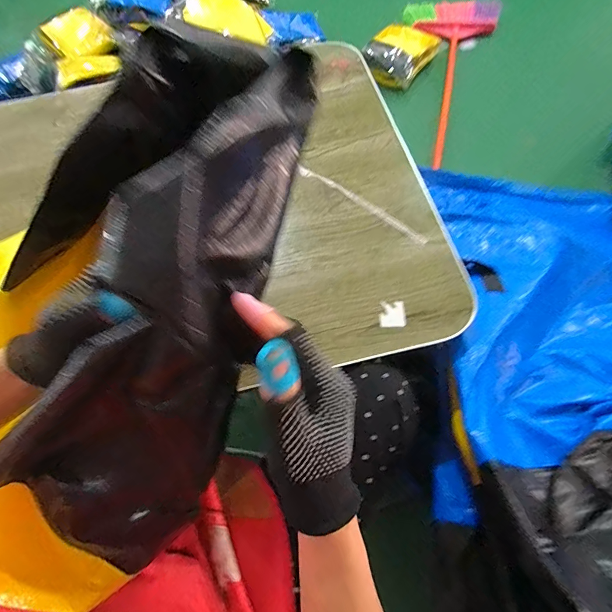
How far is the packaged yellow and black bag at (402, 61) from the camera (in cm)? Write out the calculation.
Endpoints: (424, 31), (378, 84)
Physical size ≈ 23.7 cm
Size in the image = sqrt((424 - 378)^2 + (84 - 31)^2) = 70 px
Focal length ≈ 370 px
Depth = focal length * physical size / size in the image = 370 * 23.7 / 70 = 125.3 cm
